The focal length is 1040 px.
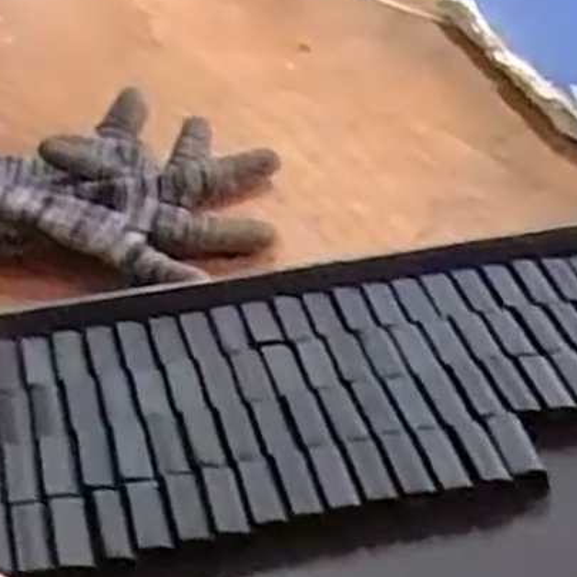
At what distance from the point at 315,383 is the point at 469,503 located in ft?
0.268

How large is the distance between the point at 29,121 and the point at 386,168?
0.740 ft

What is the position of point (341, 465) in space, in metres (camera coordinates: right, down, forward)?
(0.021, 0.071, 0.421)

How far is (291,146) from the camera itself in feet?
2.078

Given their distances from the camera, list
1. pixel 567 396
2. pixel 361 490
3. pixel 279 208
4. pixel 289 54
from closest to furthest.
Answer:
pixel 361 490
pixel 567 396
pixel 279 208
pixel 289 54

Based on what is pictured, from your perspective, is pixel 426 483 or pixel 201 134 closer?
pixel 426 483

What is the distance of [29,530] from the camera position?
38.9 centimetres

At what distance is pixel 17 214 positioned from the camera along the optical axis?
20.33 inches

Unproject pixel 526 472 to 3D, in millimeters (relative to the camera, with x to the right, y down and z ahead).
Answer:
(92, 72, 421)

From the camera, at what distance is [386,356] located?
46.8 cm

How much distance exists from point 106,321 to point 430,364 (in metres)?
0.148

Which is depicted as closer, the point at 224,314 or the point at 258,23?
the point at 224,314

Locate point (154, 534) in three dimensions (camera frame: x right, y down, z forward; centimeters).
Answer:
(-5.0, 9.3, 38.7)

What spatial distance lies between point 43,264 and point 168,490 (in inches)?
6.66

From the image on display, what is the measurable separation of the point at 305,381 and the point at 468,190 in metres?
0.209

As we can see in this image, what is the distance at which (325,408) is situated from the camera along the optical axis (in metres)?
0.446

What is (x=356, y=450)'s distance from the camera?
1.406ft

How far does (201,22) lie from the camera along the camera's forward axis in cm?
78.0

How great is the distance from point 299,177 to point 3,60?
27.0cm

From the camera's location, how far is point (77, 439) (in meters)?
0.421

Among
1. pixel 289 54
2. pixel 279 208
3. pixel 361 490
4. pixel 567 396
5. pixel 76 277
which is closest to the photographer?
pixel 361 490

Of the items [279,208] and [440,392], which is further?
[279,208]

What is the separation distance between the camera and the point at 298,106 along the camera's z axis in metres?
0.673
